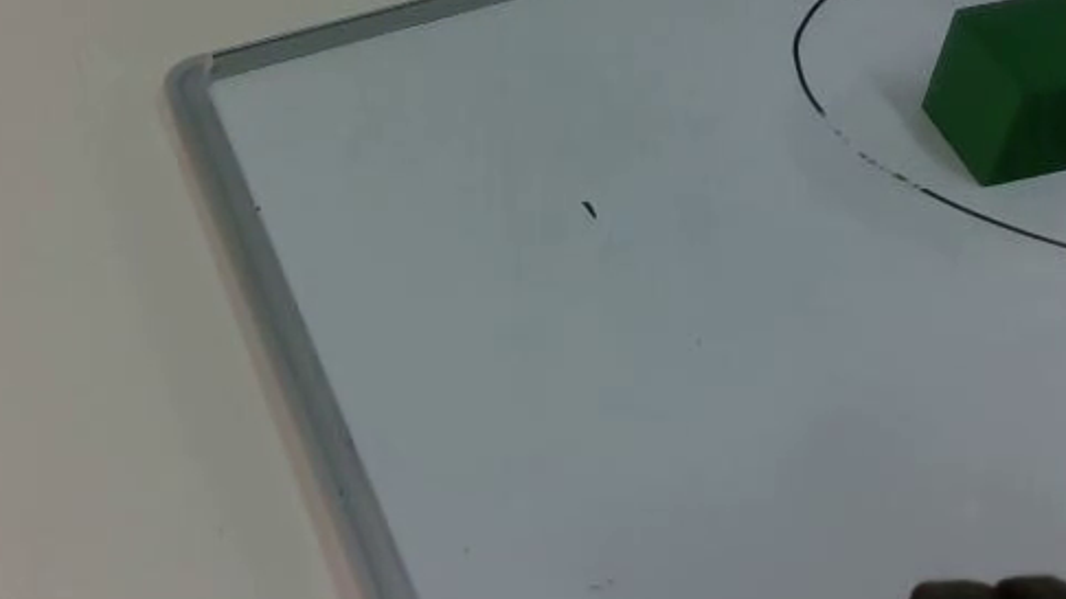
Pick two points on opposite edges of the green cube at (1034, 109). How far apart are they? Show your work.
Actual span ≈ 6.6 cm
Endpoints: (1013, 1), (1047, 171)
Apparent span = √((1047 - 1013)² + (171 - 1)²) = 173 px
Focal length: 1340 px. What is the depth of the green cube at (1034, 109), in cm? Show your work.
Distance from the camera = focal length × actual span / apparent span = 1340 × 6.6 / 173 = 51.1 cm
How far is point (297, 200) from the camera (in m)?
0.533
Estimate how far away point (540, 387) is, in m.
0.470
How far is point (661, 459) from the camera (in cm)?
44.8
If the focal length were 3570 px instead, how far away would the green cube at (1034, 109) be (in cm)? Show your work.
Distance from the camera = focal length × actual span / apparent span = 3570 × 6.6 / 173 = 136.2 cm
